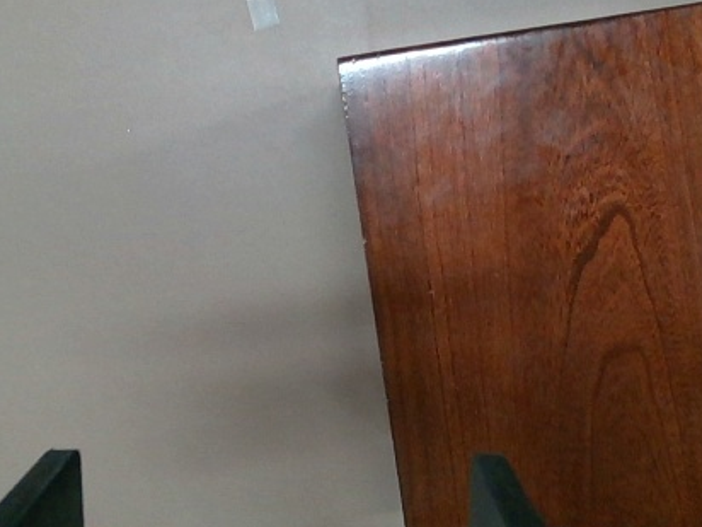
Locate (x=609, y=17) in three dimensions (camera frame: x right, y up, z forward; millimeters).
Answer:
(153, 146, 388)

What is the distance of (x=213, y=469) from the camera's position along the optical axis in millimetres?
662

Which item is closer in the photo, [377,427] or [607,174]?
[607,174]

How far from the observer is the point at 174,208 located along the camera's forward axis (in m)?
0.612

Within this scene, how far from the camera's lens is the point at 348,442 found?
65.9 cm

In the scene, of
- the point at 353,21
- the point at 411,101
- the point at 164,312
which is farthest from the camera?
the point at 164,312

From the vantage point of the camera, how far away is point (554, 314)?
421 mm

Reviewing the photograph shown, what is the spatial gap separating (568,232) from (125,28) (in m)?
0.425

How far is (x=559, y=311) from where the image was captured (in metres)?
0.421

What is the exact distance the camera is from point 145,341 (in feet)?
2.087

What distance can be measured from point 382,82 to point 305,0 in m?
0.234

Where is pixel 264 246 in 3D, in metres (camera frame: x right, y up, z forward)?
(-0.081, 0.017, 0.620)

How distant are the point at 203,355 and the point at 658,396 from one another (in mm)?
395

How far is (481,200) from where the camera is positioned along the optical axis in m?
0.406

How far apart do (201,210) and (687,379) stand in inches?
16.32

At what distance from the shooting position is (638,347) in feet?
1.401

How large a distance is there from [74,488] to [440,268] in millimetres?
294

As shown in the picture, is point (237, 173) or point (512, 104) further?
point (237, 173)

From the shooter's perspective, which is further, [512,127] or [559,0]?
[559,0]

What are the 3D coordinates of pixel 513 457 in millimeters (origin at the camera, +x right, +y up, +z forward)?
(104, -124, 439)

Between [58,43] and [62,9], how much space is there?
0.031 m

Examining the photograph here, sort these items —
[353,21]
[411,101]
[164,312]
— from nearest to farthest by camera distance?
[411,101] → [353,21] → [164,312]

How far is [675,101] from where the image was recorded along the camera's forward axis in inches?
15.64
